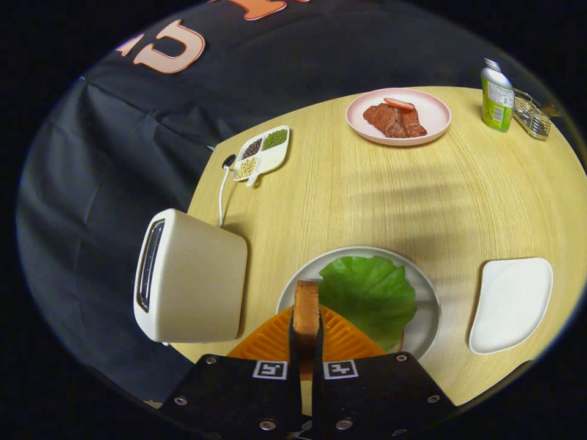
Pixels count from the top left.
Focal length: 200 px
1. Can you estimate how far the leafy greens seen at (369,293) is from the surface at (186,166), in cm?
Approx. 97.4 cm
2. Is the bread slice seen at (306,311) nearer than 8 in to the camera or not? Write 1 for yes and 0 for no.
1
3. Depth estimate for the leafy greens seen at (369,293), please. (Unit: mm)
Approx. 209 mm
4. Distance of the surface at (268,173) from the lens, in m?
Approx. 0.439 m
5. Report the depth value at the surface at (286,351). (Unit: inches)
Approx. 3.2 in
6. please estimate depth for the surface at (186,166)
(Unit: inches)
Approx. 33.5 in
